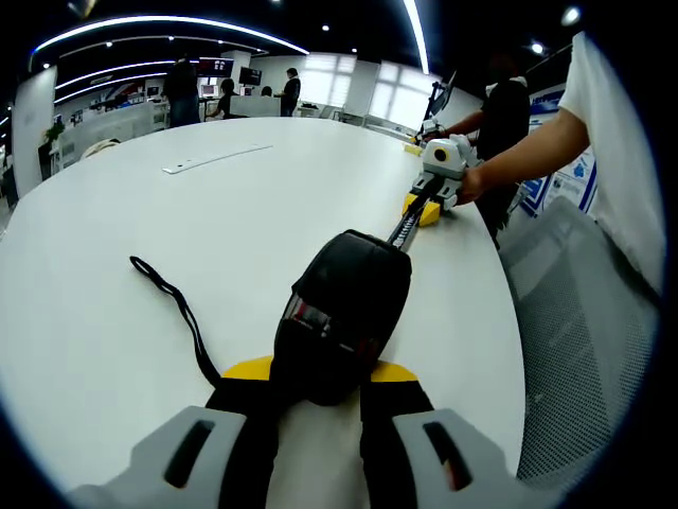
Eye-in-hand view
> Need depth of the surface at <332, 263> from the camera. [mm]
82
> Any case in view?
yes
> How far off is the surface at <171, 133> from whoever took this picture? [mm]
574
